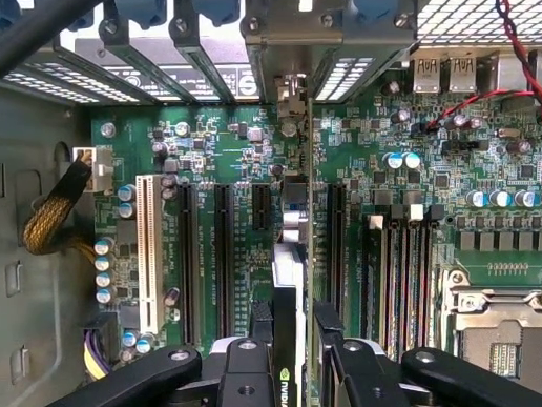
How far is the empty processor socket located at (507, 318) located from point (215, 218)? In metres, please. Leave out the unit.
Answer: 0.17
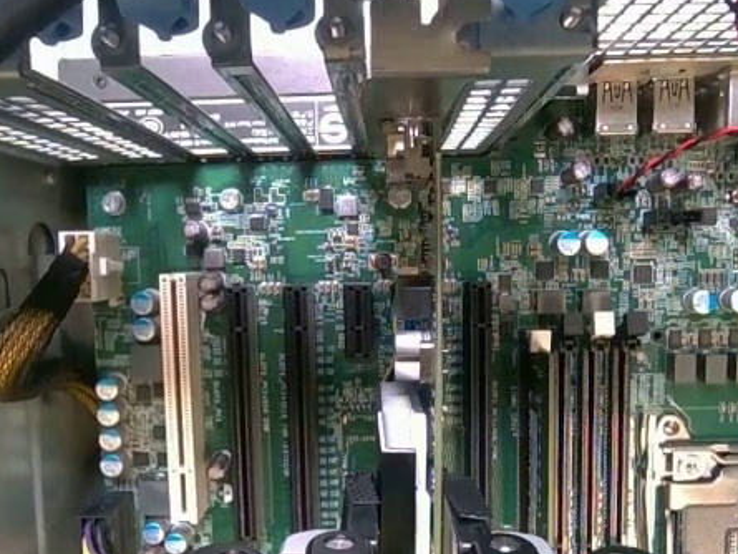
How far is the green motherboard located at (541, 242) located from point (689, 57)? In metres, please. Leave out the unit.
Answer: 0.07
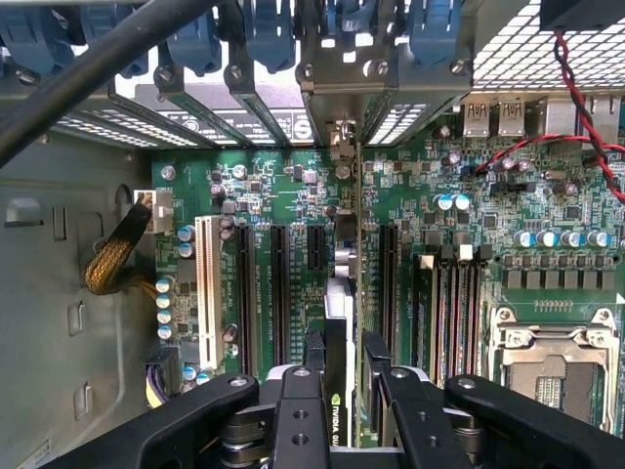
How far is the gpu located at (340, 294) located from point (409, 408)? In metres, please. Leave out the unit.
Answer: 0.07
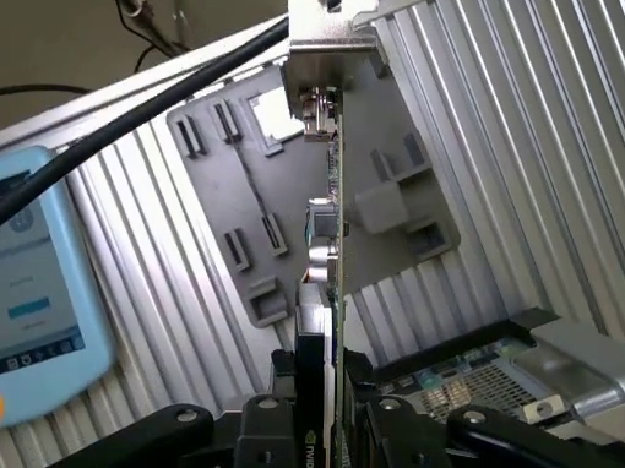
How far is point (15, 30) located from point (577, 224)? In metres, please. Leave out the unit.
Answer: 1.42
